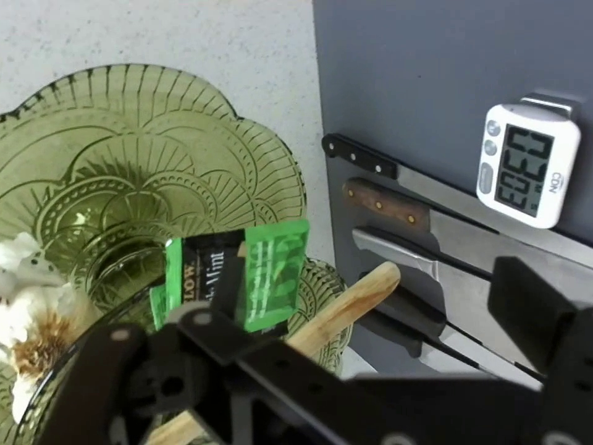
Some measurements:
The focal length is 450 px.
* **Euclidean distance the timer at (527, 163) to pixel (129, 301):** 267 millimeters
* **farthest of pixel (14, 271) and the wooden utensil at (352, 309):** The wooden utensil at (352, 309)
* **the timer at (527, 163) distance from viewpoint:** 312 millimeters
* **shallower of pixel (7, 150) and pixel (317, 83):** Pixel (7, 150)
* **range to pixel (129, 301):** 202 millimeters
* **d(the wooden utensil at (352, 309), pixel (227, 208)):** 133 millimeters
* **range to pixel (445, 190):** 406 millimeters
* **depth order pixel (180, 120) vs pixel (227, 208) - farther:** Pixel (227, 208)
